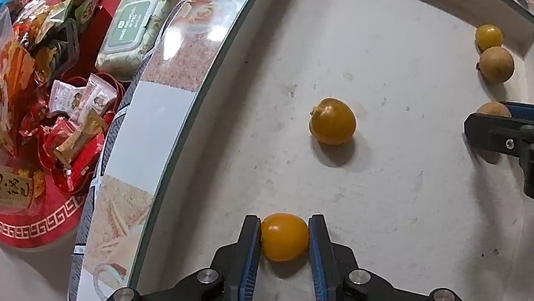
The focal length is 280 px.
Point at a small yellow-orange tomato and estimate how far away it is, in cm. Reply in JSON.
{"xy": [284, 237], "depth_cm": 11.3}
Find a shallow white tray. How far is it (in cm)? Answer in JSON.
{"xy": [395, 196], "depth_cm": 13.3}
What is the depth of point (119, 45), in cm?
31.4
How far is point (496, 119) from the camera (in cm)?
11.2
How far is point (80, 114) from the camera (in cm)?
30.2
